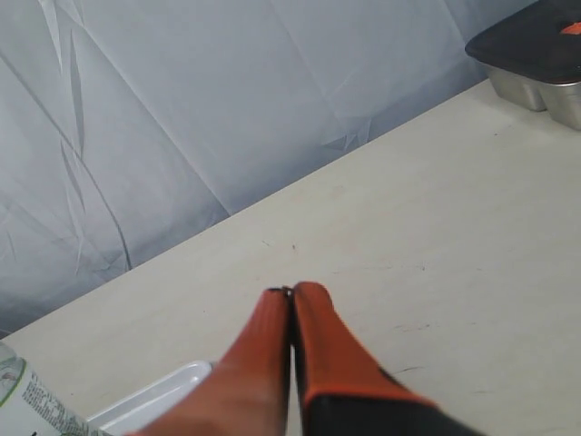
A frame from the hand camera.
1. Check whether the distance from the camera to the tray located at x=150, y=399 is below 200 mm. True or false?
False
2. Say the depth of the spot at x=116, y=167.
The camera is 734 mm from the spot at x=116, y=167.
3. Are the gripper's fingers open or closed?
The fingers look closed, with their tips together.
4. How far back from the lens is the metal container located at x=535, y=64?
Close to 470 mm.
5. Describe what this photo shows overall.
A pale tabletop stands in front of a wrinkled grey-white sheet, seen at a tilt from behind a reddish gripper. Metal pans, with something dark on top, sit at the upper right. At the lower left are a white tray-like object and part of a clear and green container.
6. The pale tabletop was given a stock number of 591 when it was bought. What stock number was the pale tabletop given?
The pale tabletop was given stock number 591.
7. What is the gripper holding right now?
Nothing visible.
